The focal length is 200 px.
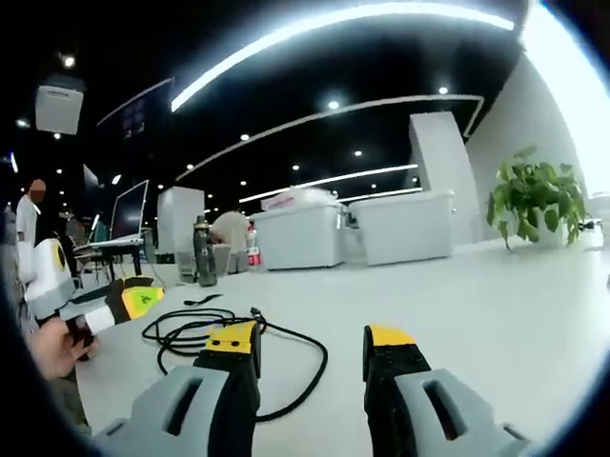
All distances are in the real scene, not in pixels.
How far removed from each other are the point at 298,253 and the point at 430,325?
2.331 ft

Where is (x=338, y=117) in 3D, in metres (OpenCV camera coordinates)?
(0.379, -1.910, 3.088)

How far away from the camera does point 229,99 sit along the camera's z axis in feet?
7.455

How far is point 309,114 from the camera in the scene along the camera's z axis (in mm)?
2879

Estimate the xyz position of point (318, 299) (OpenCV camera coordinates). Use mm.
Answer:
(4, 143, 390)

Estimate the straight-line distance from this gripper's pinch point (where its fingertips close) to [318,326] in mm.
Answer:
152

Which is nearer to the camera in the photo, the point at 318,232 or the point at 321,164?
the point at 318,232

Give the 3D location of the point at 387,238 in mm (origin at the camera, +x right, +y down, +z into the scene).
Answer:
(252, 36, 691)

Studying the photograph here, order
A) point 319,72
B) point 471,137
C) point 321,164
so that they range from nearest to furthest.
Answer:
point 319,72 → point 471,137 → point 321,164

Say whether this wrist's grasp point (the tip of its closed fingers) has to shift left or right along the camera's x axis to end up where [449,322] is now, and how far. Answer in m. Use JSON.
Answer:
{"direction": "right", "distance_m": 0.148}

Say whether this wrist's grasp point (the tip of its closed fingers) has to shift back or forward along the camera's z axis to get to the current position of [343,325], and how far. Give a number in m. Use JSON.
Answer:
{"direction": "forward", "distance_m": 0.121}

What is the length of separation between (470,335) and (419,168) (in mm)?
3303

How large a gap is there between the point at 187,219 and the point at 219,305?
4.909 meters

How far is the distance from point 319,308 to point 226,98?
3.061 meters

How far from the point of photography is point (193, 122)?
2.521 metres

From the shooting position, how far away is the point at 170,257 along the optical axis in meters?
3.948

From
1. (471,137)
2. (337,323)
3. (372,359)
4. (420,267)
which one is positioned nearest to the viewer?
(372,359)

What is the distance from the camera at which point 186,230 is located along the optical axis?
4.167 m

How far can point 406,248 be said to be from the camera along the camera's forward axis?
2.197ft

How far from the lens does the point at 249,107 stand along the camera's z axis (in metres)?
2.534

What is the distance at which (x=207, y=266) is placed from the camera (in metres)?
0.613

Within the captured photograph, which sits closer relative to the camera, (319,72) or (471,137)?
(319,72)

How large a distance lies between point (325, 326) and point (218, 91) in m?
3.037

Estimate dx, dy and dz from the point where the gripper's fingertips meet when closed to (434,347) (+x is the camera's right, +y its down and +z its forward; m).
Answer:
(0.101, 0.059, 0.016)

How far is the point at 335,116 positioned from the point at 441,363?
358.5 centimetres

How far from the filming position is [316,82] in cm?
218.7
